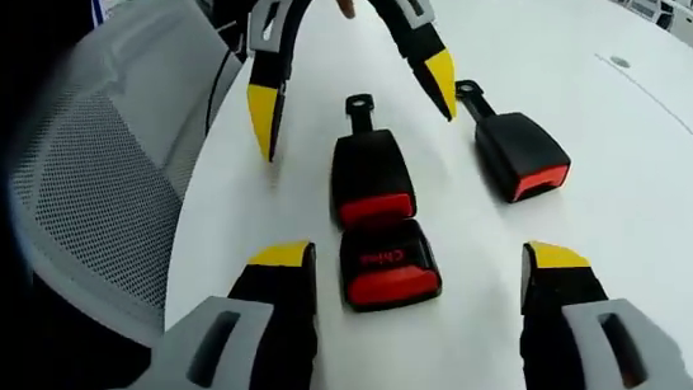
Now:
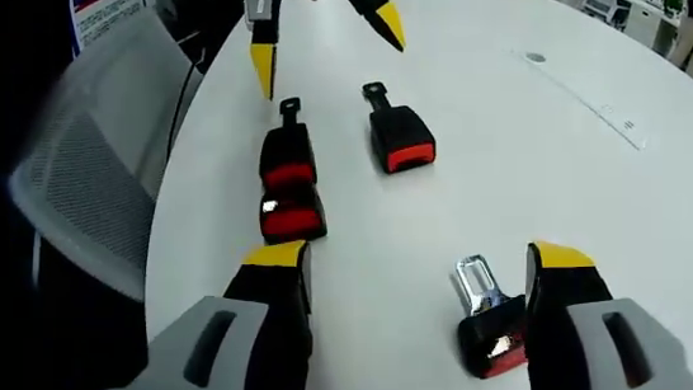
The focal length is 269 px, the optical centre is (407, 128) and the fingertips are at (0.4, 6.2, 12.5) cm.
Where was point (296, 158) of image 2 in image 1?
[386, 182]
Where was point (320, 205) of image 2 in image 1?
[430, 252]
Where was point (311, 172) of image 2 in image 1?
[411, 202]
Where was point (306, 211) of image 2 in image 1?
[415, 267]
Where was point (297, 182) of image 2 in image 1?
[395, 219]
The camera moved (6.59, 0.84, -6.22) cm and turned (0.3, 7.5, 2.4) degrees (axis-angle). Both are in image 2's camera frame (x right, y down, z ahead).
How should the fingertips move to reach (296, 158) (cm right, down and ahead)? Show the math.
Match in image 1: (386, 182)
Lens distortion: too large to triangulate
Depth: about 21.5 cm
Right of the camera: about -9.5 cm
Down from the camera: about 2.5 cm
From the fingertips = (right, down, depth) - fingertips = (-9.5, 2.5, 21.5) - (0.4, 6.2, 12.5) = (-9.9, -3.7, 9.0) cm
Between the fingers? no
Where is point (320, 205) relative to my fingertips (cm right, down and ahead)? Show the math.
Match in image 1: (430, 252)
Lens distortion: too large to triangulate
Depth: about 19.8 cm
Right of the camera: about -6.8 cm
Down from the camera: about 6.0 cm
From the fingertips = (right, down, depth) - fingertips = (-6.8, 6.0, 19.8) - (0.4, 6.2, 12.5) = (-7.2, -0.2, 7.3) cm
Between the fingers? no
